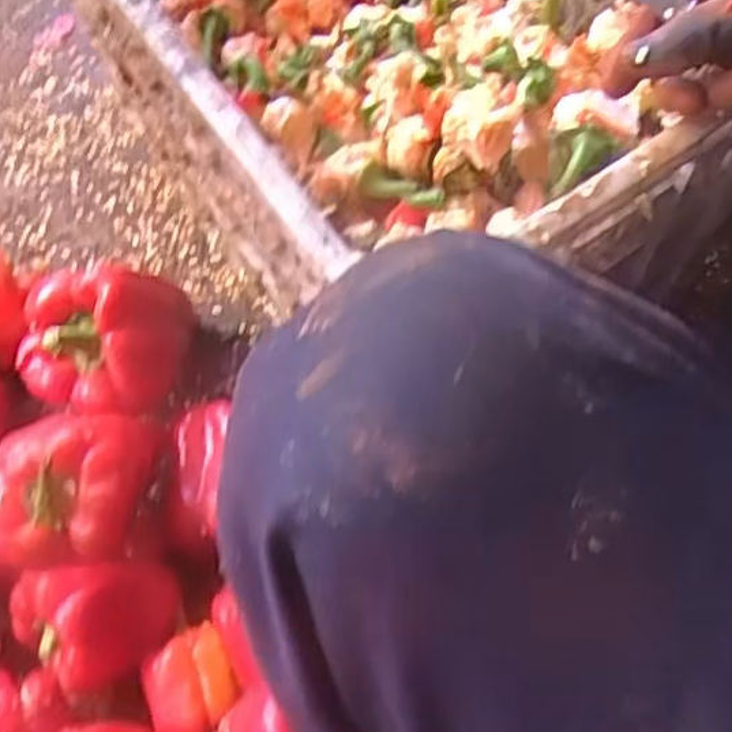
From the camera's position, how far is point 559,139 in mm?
560

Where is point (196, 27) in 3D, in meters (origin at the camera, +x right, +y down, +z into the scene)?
(-0.138, -0.278, 0.711)

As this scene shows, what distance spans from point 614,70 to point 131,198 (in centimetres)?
43.8

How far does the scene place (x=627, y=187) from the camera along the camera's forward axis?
602mm

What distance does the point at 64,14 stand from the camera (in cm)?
83.8

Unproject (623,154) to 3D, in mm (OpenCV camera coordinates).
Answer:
(180, -148, 582)

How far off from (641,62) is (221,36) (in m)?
0.345

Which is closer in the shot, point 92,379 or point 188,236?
point 92,379

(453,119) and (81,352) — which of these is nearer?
(453,119)

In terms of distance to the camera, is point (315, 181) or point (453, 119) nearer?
point (453, 119)

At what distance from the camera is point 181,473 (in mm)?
638

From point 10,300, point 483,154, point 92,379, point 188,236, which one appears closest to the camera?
point 483,154

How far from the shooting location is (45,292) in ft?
2.003

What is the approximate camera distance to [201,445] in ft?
2.091

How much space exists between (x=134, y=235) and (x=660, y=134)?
45.0 centimetres

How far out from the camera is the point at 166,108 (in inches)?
24.14

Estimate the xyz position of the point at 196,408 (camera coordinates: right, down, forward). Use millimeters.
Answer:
(-118, 27, 644)

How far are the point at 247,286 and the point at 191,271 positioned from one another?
58 mm

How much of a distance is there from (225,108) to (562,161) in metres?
0.230

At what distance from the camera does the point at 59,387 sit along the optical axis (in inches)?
24.62

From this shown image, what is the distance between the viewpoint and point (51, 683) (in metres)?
0.625

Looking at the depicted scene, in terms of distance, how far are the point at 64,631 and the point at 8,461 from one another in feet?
0.365

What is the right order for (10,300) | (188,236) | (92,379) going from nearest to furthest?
1. (92,379)
2. (10,300)
3. (188,236)
